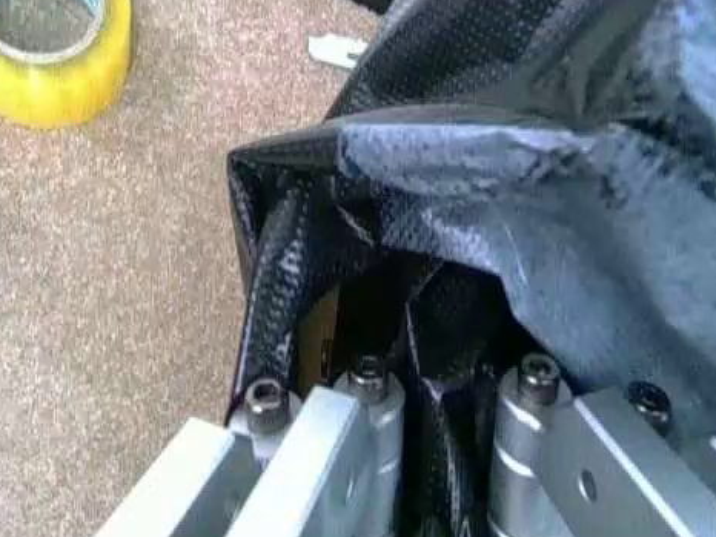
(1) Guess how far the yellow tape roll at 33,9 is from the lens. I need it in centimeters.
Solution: It's roughly 39.0 centimetres from the lens.
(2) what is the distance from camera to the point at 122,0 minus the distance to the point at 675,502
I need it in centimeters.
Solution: The point at 122,0 is farther by 31.5 centimetres.
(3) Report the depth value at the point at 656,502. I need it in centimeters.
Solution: The camera is 6.5 centimetres from the point at 656,502.
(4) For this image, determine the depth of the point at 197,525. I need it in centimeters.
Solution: It's 7.3 centimetres away.
